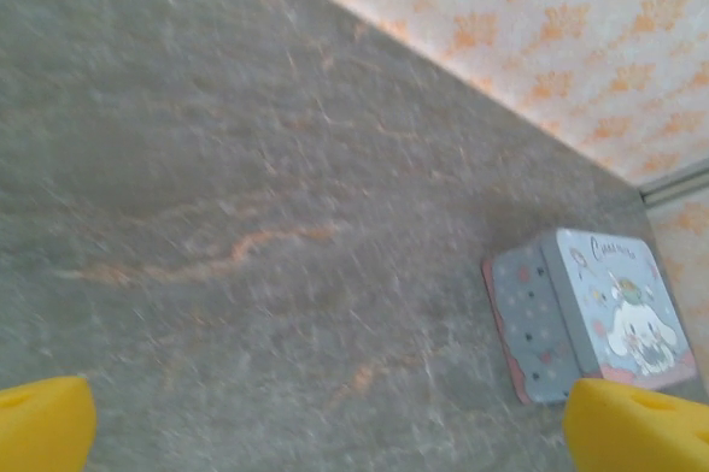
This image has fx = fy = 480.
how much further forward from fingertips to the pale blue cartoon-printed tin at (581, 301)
22.3 centimeters
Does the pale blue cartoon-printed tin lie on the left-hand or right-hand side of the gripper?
right
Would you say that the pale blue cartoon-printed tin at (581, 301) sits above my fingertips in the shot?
yes
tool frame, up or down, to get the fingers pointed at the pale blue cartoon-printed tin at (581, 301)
down
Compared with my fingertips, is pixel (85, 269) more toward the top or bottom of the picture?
top
